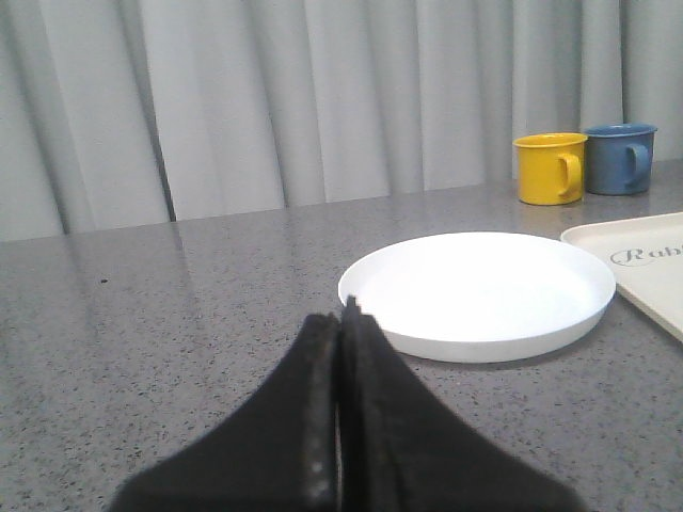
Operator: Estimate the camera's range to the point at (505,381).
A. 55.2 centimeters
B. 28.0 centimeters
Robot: B. 28.0 centimeters
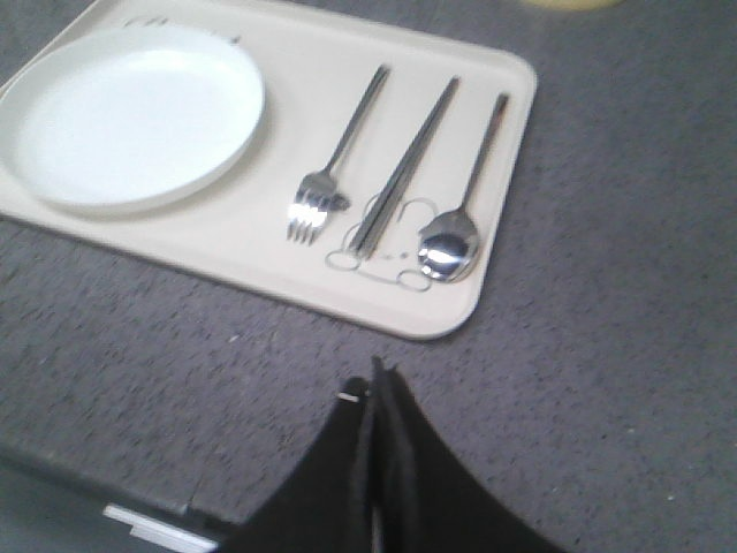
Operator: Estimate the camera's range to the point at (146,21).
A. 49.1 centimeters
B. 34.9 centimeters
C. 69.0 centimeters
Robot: A. 49.1 centimeters
